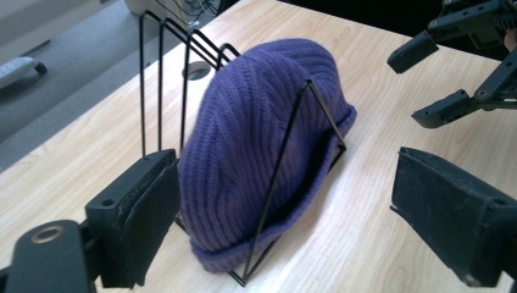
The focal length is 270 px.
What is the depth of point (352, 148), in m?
0.32
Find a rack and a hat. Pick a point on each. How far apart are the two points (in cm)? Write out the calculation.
Rack: at (278, 166), depth ≈ 16.8 cm
Hat: at (256, 141), depth ≈ 16.7 cm
Difference in the image plane ≈ 2.1 cm
Depth difference = 16.8 - 16.7 = 0.1 cm
Total distance = √(difference in the image plane² + depth difference²) = √(2.1² + 0.1²) = 2.1 cm
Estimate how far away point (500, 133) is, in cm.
31.4
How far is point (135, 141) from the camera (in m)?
0.37
